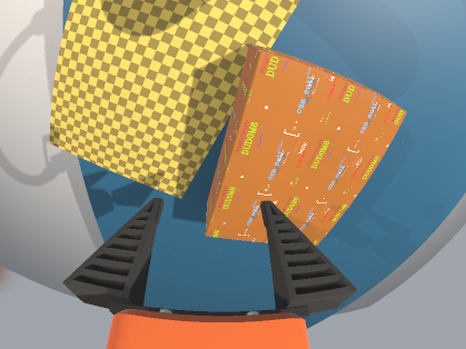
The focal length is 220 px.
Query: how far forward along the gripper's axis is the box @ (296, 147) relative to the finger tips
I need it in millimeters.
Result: Still 53 mm.
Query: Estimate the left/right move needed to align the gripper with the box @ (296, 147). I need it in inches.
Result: Maybe 2.8 in to the right.
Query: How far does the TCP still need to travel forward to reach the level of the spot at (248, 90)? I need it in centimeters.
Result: It's 5.5 cm.
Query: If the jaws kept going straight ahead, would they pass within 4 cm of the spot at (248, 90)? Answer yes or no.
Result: no
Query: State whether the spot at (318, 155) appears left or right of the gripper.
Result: Right, as far as I can tell.
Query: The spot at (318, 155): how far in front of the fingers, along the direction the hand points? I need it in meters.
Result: 0.053 m from the fingertips.
